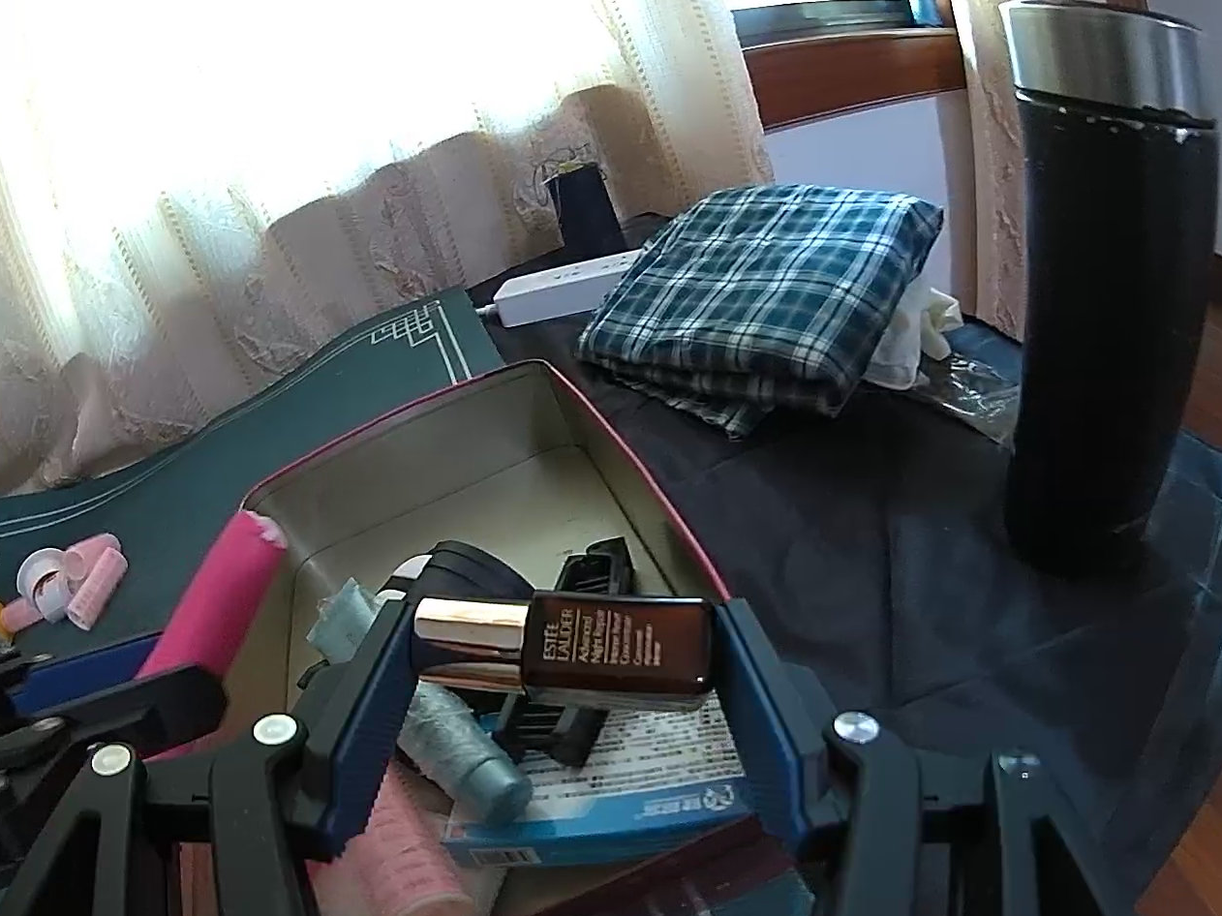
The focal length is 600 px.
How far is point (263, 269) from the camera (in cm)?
51.2
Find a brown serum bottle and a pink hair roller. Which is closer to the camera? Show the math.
Brown serum bottle: pixel (556, 648), depth ~ 10.5 cm
Pink hair roller: pixel (109, 565), depth ~ 37.0 cm
Comparison: 10.5 < 37.0
Closer to the camera: brown serum bottle
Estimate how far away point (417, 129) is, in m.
0.52
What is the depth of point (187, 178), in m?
0.43
